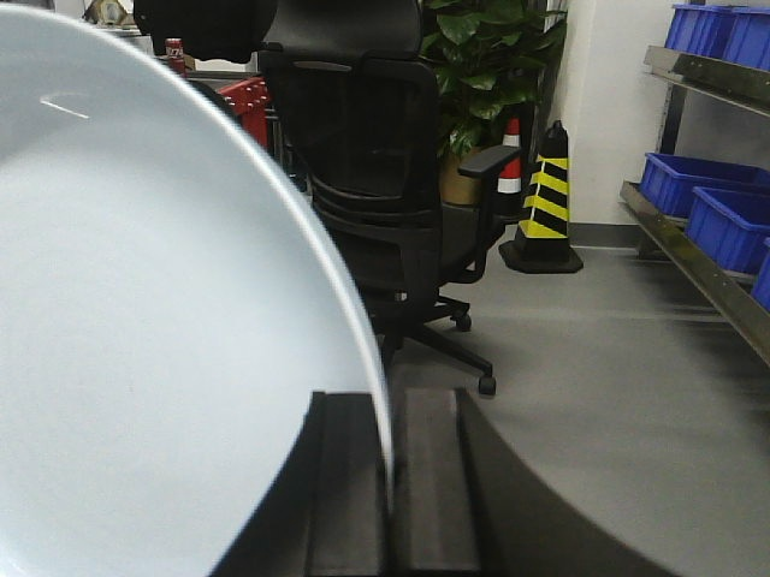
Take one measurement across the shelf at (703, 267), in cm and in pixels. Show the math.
Physical span ≈ 9.4 cm
Edges: (689, 281), (711, 260)
Span in pixels = √((711 - 689)² + (281 - 260)²) = 30 px
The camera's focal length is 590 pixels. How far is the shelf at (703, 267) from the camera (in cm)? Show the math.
Depth = focal length × physical span / span in pixels = 590 × 9.4 / 30 = 184.9 cm
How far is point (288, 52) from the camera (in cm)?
140.4
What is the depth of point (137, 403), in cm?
16.8
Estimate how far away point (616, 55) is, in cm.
247.0
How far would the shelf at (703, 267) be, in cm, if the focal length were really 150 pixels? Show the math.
Depth = focal length × physical span / span in pixels = 150 × 9.4 / 30 = 47.0 cm
